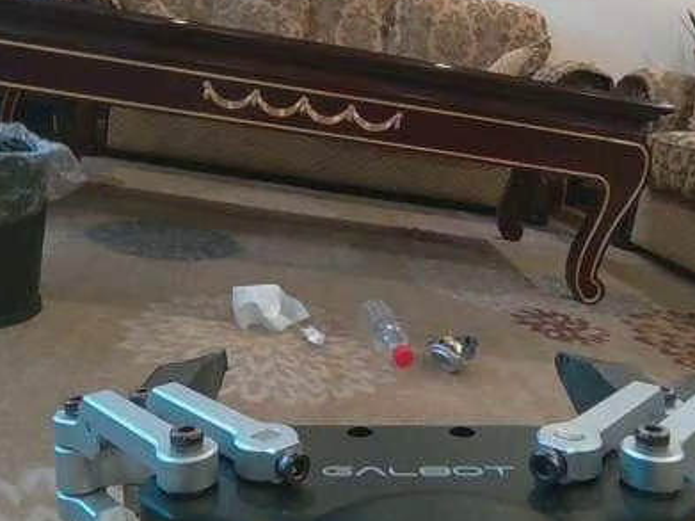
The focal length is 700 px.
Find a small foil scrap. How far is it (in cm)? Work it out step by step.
Pixel: (452, 351)
Opposite edges: (429, 353), (475, 353)
Apparent size = 475 - 429 = 46 px
Real size: about 7.6 cm
Distance from the camera = focal length * real size / apparent size = 700 * 7.6 / 46 = 115.7 cm
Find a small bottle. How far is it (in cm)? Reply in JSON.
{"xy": [390, 335], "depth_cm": 114.0}
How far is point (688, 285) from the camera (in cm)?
212.2
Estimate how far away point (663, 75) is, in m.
2.518
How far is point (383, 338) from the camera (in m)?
1.156
